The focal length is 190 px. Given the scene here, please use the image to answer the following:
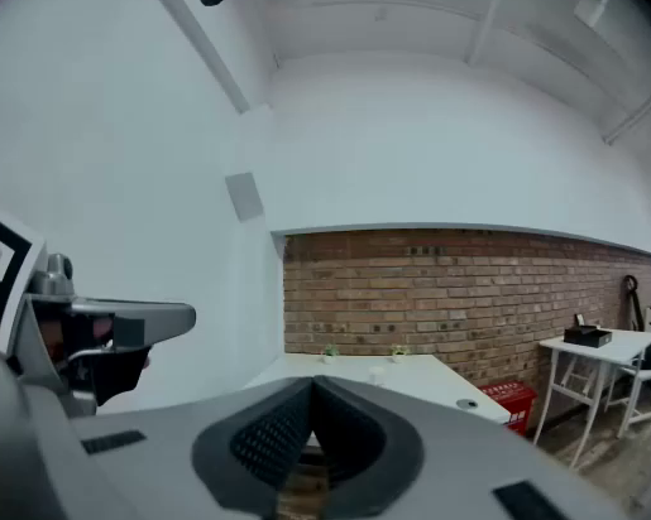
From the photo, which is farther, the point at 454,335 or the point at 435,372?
the point at 454,335

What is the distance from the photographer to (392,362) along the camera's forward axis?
794 millimetres

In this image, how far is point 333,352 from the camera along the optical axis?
0.81m

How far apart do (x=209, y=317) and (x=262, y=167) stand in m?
0.87

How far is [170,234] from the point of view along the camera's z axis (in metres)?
0.53

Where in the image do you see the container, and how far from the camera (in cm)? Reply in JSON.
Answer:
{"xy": [379, 375], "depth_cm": 53.5}

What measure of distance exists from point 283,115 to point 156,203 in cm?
106.4

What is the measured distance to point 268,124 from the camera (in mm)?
1108

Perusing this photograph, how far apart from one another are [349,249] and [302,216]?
309 millimetres

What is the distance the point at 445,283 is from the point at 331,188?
2.590ft

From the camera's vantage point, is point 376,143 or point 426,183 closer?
point 426,183

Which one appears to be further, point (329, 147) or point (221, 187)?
point (329, 147)

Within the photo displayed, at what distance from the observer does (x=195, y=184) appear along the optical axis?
0.65 m

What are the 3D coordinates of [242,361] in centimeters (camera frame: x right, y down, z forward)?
(-39.8, 48.4, 78.0)

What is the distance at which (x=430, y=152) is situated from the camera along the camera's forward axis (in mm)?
952

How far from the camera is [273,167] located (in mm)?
1042

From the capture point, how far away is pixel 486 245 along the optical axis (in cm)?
95.5

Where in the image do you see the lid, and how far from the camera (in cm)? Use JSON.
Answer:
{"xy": [465, 403], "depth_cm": 39.2}

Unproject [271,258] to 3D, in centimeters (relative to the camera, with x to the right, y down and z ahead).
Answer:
(-28.1, -1.3, 96.0)
